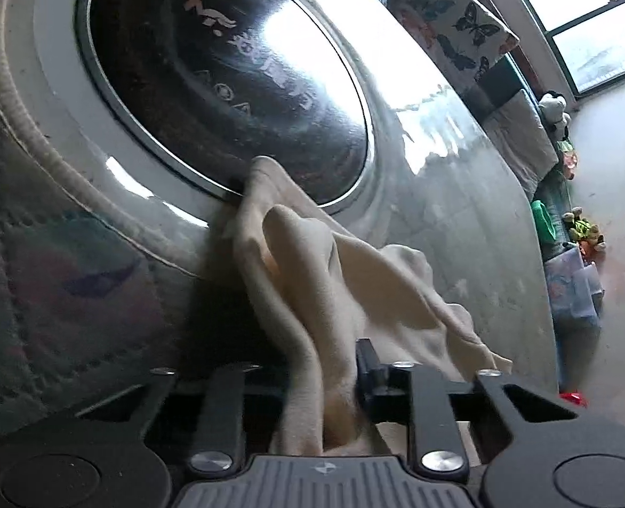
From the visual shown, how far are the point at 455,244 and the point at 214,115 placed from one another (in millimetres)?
252

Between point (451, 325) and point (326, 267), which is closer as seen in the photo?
point (326, 267)

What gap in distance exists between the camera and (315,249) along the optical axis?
156 mm

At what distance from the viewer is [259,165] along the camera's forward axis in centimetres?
18.9

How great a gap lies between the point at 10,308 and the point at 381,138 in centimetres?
28.5

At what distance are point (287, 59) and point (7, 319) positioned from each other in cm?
24.0

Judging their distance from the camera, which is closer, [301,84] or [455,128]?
[301,84]

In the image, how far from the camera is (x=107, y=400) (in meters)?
0.08

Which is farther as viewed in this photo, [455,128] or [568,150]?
[568,150]

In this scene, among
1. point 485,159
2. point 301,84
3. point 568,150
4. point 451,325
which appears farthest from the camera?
point 568,150

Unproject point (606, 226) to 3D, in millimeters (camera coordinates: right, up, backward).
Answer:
(1818, 171, -1972)

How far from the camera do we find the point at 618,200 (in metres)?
1.97

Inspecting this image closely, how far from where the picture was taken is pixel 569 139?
247.8cm

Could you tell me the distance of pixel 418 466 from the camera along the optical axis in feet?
0.20

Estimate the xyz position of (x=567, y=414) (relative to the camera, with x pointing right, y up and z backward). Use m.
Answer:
(0.055, -0.035, -0.068)

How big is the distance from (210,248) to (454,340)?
15.8 centimetres

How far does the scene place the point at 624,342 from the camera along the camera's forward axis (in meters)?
1.59

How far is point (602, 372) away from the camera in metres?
1.61

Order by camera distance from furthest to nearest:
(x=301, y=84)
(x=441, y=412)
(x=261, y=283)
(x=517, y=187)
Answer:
(x=517, y=187) → (x=301, y=84) → (x=261, y=283) → (x=441, y=412)

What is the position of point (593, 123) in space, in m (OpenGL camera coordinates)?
(2.123, 0.999, -2.345)

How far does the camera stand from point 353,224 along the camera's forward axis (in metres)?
0.24

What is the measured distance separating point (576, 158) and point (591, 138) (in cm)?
29.1

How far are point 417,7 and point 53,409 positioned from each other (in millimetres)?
1966
